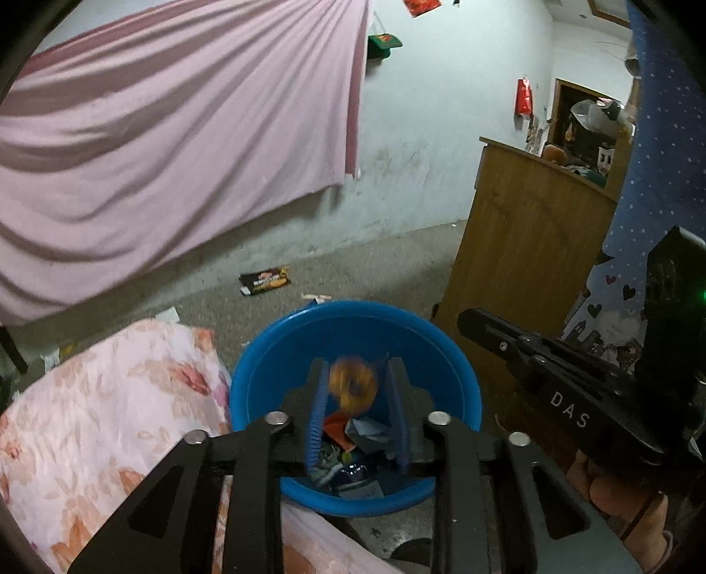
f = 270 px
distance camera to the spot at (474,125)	150cm
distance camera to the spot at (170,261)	81cm
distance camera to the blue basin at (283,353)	33cm
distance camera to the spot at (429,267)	139cm
